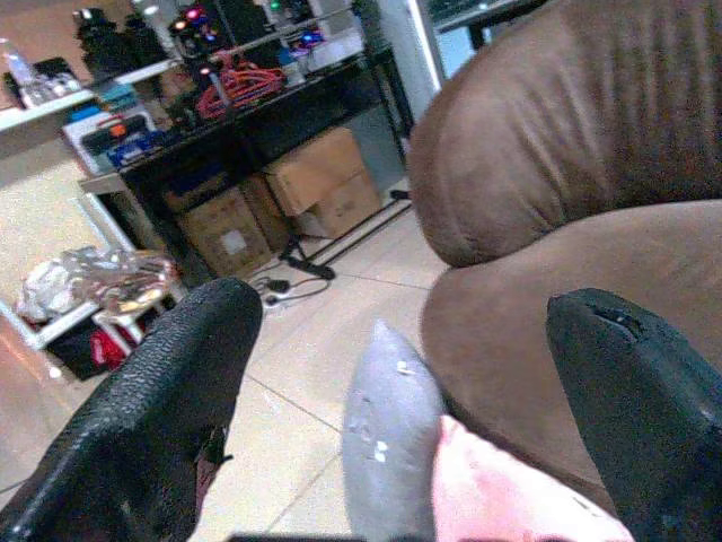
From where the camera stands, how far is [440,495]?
531 millimetres

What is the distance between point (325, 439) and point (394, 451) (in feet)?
1.860

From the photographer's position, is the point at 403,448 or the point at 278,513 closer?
the point at 403,448

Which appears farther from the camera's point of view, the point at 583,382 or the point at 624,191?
the point at 624,191

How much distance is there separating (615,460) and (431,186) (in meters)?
0.682

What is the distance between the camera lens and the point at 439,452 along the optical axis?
1.798 ft

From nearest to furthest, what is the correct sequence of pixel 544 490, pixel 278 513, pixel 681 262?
1. pixel 544 490
2. pixel 681 262
3. pixel 278 513

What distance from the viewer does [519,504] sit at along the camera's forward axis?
0.448 m

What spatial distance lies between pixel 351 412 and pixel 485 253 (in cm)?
33.6

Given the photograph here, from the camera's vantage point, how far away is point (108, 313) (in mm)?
1678

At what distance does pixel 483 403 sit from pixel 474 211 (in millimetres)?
320

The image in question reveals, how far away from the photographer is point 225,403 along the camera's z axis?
3.11 inches

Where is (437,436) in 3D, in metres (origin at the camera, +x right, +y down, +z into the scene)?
(0.087, 0.200, 0.557)

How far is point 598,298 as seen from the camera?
96 mm

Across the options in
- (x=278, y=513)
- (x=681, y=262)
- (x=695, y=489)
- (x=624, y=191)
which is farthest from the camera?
(x=278, y=513)

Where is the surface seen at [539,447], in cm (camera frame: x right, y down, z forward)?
(18.0, 18.2, 47.2)

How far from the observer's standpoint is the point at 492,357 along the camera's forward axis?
1.841 ft

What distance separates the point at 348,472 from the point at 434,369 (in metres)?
0.211

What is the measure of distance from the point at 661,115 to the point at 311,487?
955mm

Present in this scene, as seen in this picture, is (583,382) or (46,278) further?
(46,278)

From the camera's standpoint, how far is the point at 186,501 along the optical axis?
0.070 metres

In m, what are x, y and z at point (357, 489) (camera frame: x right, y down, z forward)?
(-0.012, 0.313, 0.657)

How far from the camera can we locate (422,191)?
29.59 inches
